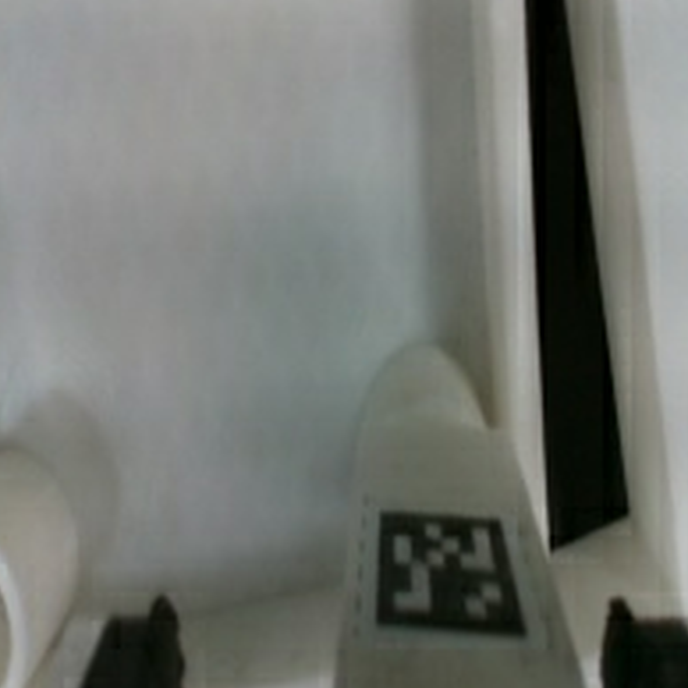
i need the depth for the spot at pixel (8, 519)

about 13.4 cm

The spot at pixel (633, 62) — depth?

about 10.9 cm

Report the point-to-point distance between the spot at pixel (579, 572) and the spot at pixel (8, 519).

about 13.6 cm

Quick one: depth of the spot at pixel (406, 296)?

about 14.4 cm

